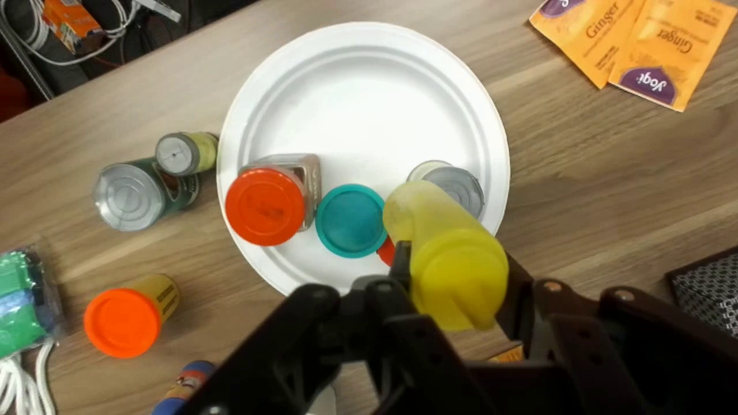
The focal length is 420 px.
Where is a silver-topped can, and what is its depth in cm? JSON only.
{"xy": [142, 193], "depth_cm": 27.0}
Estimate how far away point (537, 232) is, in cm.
34.5
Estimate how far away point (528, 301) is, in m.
0.135
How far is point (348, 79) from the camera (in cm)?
31.4
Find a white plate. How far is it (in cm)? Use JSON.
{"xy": [362, 97], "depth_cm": 31.8}
